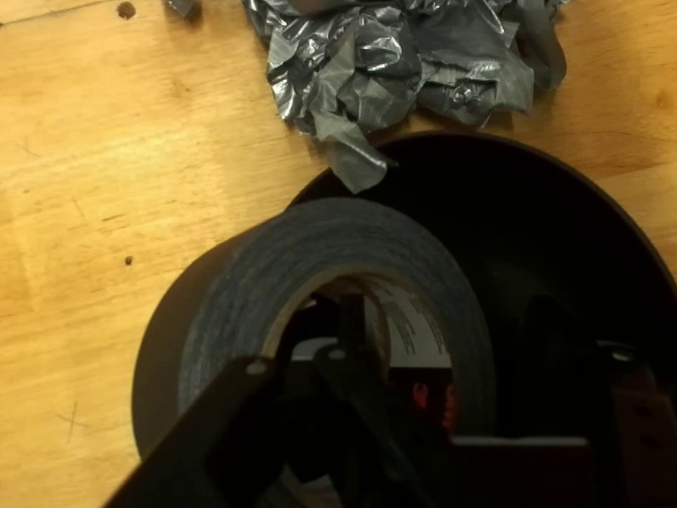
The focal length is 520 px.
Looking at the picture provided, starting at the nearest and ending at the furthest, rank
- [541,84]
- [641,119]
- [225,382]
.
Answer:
[225,382] → [541,84] → [641,119]

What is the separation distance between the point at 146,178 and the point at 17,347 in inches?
4.22

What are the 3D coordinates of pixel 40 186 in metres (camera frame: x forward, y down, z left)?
(0.274, -0.035, 0.155)

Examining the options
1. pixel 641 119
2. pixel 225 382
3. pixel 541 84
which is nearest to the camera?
pixel 225 382

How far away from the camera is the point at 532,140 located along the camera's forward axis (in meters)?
0.264

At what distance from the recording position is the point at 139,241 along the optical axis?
0.269 metres

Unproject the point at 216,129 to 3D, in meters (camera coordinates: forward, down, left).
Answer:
(0.272, -0.065, 0.063)

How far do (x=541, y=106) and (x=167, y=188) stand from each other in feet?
0.650

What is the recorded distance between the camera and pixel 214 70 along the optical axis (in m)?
0.275

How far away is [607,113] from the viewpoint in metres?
0.263

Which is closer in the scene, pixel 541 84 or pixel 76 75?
pixel 541 84

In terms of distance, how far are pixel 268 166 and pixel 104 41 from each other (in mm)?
111

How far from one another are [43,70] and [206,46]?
8.8 cm

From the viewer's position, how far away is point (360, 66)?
0.210 m

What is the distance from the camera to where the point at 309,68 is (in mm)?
242

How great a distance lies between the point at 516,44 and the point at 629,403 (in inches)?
7.55

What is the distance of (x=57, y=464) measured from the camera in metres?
0.262

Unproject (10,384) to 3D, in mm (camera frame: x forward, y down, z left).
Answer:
(266, 66, 165)

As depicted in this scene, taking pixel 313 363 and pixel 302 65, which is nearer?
pixel 313 363

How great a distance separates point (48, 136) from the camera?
0.276 m

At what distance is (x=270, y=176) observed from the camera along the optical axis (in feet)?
0.881

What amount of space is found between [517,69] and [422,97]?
42 mm

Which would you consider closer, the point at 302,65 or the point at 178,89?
the point at 302,65
